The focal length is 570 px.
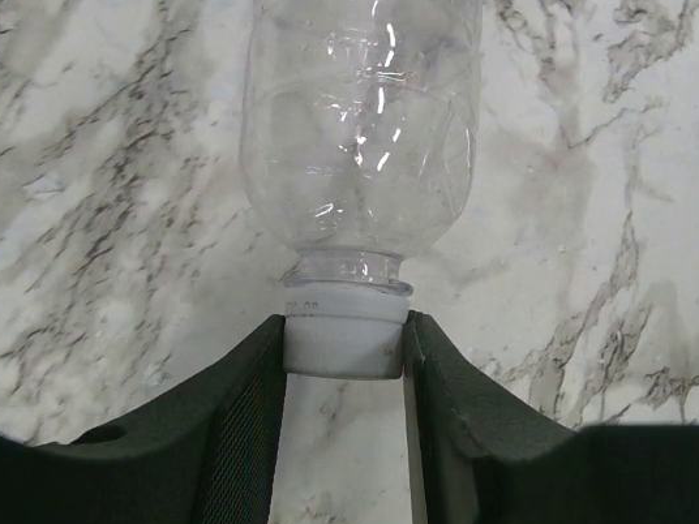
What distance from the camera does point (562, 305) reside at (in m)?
0.23

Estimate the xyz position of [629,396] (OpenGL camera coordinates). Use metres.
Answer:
(0.116, -0.056, -0.229)

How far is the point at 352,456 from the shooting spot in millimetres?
195

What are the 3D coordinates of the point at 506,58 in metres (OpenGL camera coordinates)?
(0.067, 0.087, -0.236)

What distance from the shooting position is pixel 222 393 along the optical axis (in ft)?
0.30

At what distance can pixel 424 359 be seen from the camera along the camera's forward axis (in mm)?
109

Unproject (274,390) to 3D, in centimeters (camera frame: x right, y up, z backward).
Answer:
(-1.6, -2.8, -12.3)

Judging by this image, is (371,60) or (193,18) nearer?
(371,60)

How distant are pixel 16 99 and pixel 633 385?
0.825ft

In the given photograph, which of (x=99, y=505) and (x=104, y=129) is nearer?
(x=99, y=505)

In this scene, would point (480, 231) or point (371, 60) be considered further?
point (480, 231)

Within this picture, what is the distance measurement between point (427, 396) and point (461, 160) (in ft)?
0.24

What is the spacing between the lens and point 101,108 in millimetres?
189

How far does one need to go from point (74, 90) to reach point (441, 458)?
16.9cm

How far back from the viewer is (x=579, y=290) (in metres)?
0.23

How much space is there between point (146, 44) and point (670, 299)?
234mm

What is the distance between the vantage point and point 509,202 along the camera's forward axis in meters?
0.23

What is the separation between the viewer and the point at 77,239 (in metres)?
0.18

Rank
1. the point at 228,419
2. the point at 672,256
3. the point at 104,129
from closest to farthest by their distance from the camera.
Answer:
the point at 228,419 → the point at 104,129 → the point at 672,256

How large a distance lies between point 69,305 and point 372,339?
0.10m

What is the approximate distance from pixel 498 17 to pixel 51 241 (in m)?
0.19

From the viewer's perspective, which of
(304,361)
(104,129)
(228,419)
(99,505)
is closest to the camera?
(99,505)

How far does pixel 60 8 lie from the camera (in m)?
0.19
